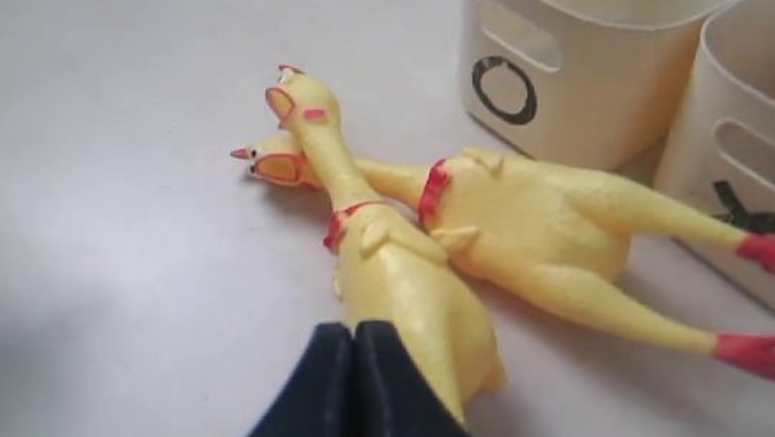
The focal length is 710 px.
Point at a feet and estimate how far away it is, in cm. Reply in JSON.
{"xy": [754, 354], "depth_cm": 36.6}
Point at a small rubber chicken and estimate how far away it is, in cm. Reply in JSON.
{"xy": [539, 228], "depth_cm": 42.5}
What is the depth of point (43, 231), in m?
0.512
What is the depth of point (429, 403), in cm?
8.9
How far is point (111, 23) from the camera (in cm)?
70.4
